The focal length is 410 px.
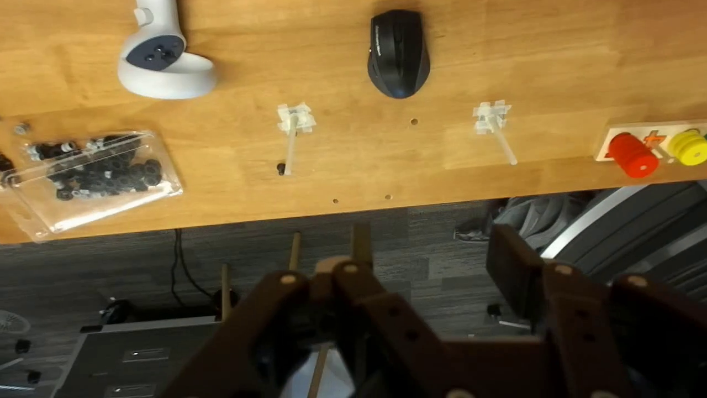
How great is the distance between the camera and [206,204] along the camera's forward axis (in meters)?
0.62

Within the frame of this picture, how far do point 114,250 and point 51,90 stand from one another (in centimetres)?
149.3

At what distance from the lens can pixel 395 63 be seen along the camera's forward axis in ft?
1.44

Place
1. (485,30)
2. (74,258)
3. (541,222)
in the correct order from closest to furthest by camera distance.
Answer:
1. (485,30)
2. (541,222)
3. (74,258)

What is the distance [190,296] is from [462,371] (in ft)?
7.04

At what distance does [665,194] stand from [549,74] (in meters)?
0.36

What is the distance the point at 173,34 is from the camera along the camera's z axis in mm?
418

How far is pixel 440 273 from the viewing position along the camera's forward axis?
198.1cm

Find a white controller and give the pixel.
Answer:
(166,72)

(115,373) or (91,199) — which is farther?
(115,373)

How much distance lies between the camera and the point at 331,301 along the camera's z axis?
117 millimetres

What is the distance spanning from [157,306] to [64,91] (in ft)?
5.95

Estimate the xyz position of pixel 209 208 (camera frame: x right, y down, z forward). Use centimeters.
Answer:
(-22.5, 1.2, 62.4)

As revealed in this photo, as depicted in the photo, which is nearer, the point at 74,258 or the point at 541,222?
the point at 541,222

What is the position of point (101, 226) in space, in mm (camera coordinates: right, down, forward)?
(-400, 41, 641)

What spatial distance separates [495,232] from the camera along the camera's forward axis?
0.524 ft

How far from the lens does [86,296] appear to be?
1.98 metres

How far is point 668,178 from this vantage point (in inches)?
23.67
